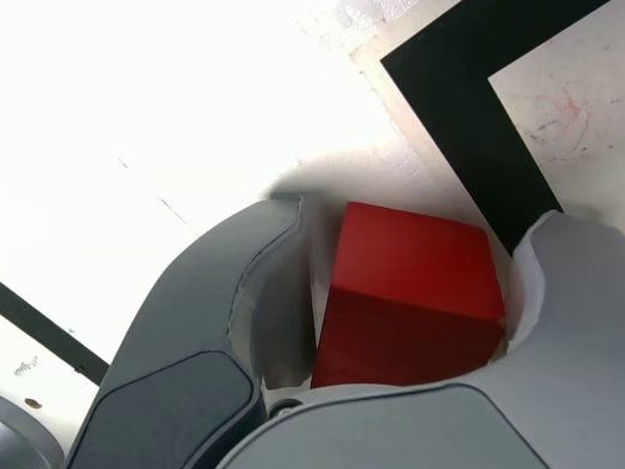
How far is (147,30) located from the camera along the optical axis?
117mm

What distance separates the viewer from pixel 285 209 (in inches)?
4.54

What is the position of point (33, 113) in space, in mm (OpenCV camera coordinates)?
(-84, -36, 137)

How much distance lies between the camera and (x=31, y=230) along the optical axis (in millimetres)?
165

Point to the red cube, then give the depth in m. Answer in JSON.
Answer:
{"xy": [409, 295], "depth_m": 0.105}

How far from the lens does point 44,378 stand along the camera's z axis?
221mm

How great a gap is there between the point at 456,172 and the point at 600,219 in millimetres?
41

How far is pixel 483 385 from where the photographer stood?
61mm

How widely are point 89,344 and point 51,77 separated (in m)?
0.119

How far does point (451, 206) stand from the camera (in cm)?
13.1

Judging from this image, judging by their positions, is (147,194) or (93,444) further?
(147,194)

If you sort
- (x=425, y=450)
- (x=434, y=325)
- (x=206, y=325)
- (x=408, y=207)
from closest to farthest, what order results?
(x=425, y=450) → (x=206, y=325) → (x=434, y=325) → (x=408, y=207)

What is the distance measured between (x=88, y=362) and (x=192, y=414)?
0.169m

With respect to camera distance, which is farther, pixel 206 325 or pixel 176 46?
pixel 176 46

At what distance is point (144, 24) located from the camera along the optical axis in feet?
0.383

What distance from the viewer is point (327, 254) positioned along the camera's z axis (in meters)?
0.147

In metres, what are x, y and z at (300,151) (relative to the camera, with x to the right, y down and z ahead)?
(-0.003, -0.023, 0.130)

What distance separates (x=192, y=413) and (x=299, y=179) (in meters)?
0.082
